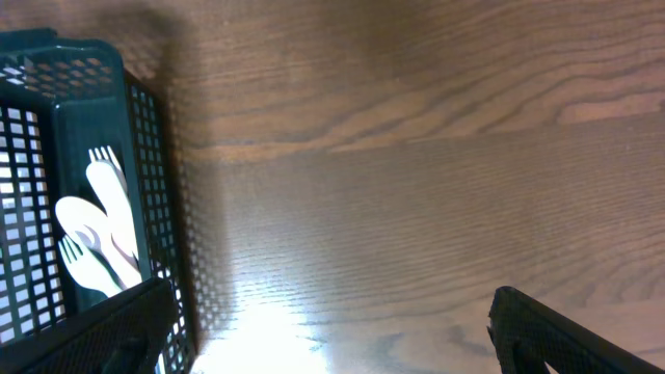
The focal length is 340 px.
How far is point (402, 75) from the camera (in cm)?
31.9
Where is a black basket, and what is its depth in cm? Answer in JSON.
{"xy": [77, 107], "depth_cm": 31.0}
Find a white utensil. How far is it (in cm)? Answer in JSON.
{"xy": [88, 271], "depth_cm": 28.6}
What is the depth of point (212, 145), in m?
0.318
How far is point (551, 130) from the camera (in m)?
0.321
